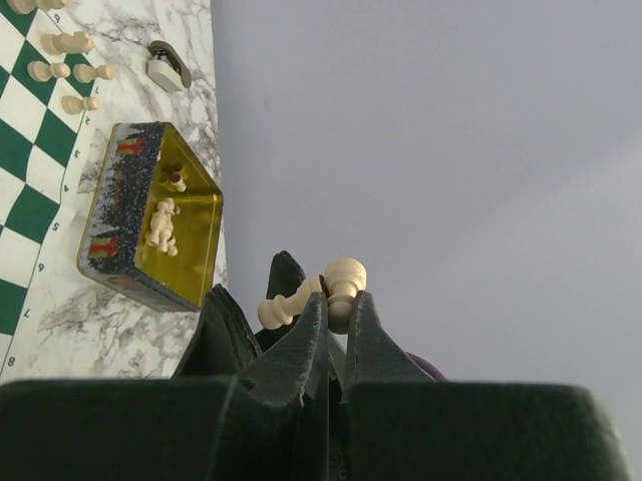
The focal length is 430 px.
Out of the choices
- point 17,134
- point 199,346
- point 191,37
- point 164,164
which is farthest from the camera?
point 191,37

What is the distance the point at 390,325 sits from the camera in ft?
2.536

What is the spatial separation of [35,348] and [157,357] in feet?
0.624

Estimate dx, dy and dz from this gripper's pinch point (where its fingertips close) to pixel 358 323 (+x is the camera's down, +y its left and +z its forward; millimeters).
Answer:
(0, -2, -40)

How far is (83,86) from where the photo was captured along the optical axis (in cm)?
43.0

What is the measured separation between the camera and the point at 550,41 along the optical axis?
2.185ft

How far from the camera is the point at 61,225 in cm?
39.5

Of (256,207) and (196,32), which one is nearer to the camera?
(196,32)

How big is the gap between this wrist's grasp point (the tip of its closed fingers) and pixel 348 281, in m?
0.007

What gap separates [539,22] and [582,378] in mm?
607

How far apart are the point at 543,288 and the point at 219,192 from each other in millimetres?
551

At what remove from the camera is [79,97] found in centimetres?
42.3

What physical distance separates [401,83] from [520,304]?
0.430 meters

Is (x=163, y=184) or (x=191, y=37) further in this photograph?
(x=191, y=37)

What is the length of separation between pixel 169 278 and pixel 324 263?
293 mm

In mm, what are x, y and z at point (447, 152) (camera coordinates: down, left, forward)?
(-149, -216, 721)

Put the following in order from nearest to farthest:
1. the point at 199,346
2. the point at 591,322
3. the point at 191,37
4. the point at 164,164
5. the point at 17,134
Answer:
the point at 199,346
the point at 17,134
the point at 164,164
the point at 191,37
the point at 591,322

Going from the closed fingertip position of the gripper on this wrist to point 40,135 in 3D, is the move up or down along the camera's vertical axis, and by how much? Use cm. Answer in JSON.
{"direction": "up", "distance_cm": 10.7}

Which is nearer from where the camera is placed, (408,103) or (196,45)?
(196,45)

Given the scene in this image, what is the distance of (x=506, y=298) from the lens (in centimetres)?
72.7

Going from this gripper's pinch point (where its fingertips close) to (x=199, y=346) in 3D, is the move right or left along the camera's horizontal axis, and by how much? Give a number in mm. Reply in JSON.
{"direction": "left", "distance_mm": 59}

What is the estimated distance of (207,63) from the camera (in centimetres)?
71.6

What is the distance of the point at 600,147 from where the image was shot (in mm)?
668

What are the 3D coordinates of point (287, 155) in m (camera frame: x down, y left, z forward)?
(-0.148, 0.057, 0.771)

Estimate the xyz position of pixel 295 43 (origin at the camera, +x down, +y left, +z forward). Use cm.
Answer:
(-33.4, 4.2, 74.6)

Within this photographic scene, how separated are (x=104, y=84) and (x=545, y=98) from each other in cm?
62.7

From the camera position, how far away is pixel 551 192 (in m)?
0.693
